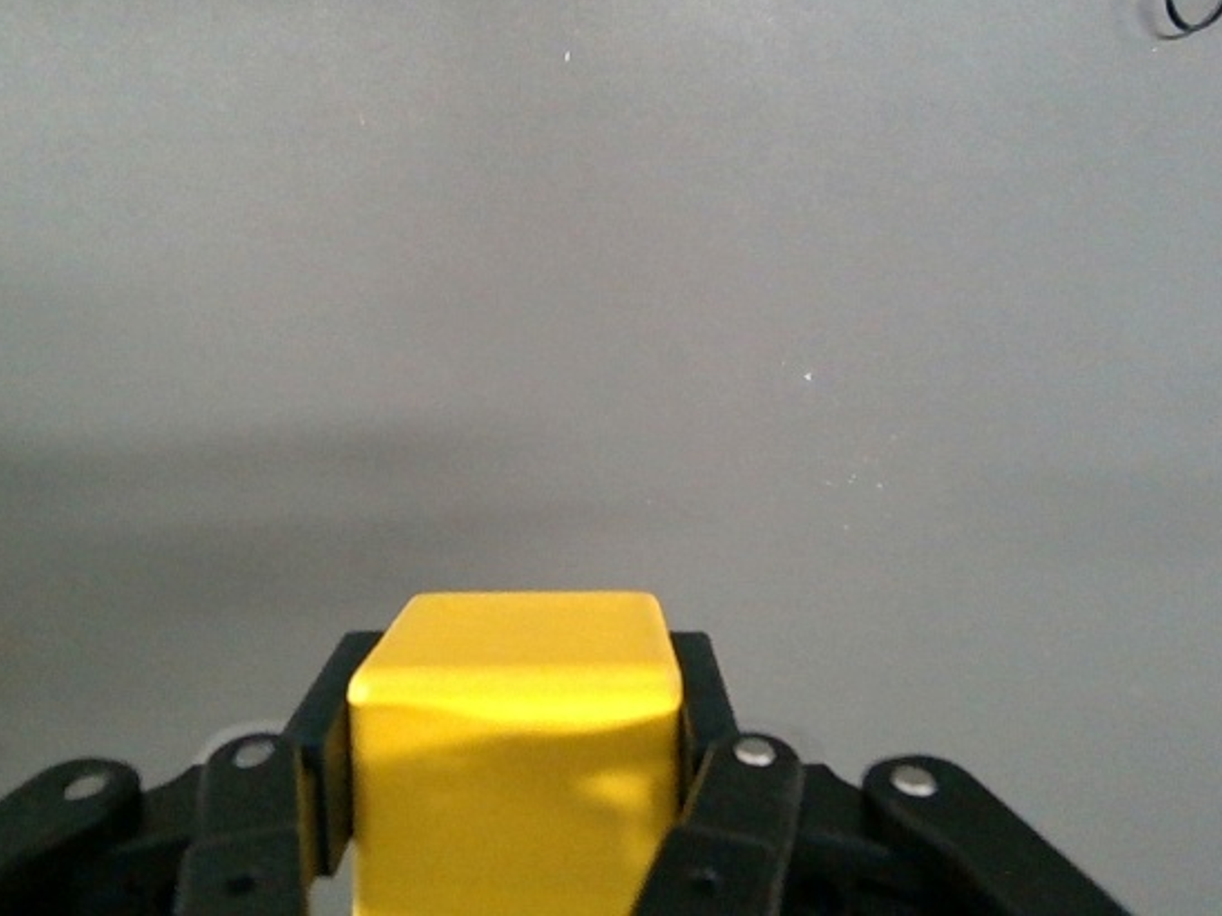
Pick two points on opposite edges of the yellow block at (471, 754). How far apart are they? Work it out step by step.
True size ≈ 4.8 cm
Opposite edges: (351, 754), (678, 754)
Apparent size = 678 - 351 = 327 px
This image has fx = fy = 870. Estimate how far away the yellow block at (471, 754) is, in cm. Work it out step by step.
Distance from the camera = focal length · true size / apparent size = 870 · 4.8 / 327 = 12.8 cm
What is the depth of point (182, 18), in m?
0.483
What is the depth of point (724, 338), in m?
0.519
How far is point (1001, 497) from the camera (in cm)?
53.9
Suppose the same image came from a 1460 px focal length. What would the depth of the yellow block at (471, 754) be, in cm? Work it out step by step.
Distance from the camera = focal length · true size / apparent size = 1460 · 4.8 / 327 = 21.4 cm
